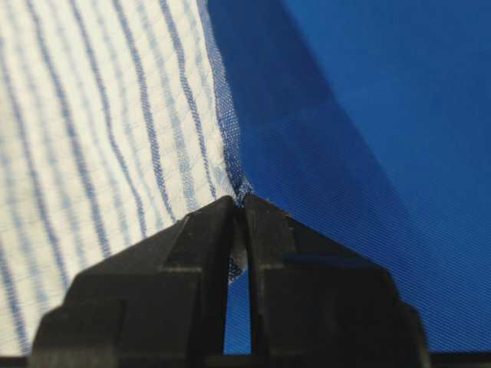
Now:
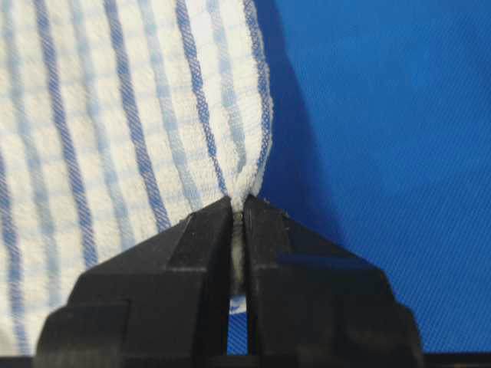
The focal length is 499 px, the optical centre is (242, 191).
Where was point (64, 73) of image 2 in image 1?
out of view
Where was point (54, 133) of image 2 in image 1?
out of view
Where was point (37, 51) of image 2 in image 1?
out of view
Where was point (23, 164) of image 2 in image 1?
out of view
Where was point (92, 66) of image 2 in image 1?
out of view
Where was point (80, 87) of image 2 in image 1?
out of view
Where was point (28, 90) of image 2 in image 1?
out of view
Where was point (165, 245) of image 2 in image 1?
on the gripper
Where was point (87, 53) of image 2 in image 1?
out of view
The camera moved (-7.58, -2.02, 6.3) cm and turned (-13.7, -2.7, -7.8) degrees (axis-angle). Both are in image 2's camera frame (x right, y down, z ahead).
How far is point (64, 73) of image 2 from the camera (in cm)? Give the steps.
In image 1: out of view, so can't triangulate
Depth by eye ≈ 18.6 cm
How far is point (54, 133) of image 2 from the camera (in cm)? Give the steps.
In image 1: out of view, so can't triangulate
Depth by eye ≈ 18.4 cm
